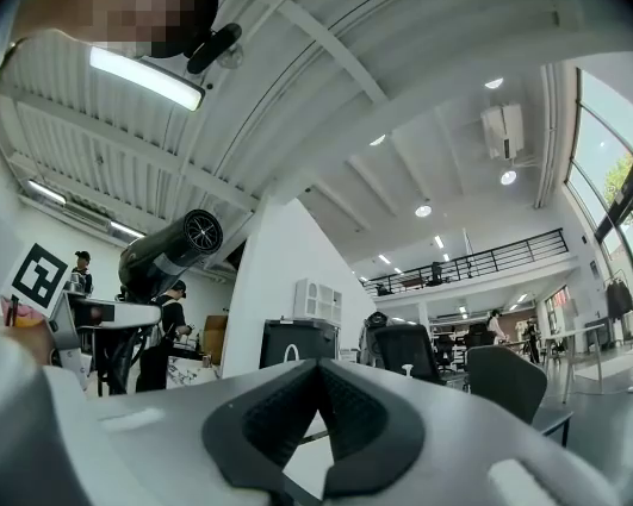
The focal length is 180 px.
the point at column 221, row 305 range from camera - 3.89 m
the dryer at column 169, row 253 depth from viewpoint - 0.15 m
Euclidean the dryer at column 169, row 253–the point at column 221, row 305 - 4.47 m
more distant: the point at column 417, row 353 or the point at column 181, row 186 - the point at column 181, row 186
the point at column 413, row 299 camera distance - 5.59 m
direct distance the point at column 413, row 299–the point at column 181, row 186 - 6.71 m
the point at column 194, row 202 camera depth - 2.42 m
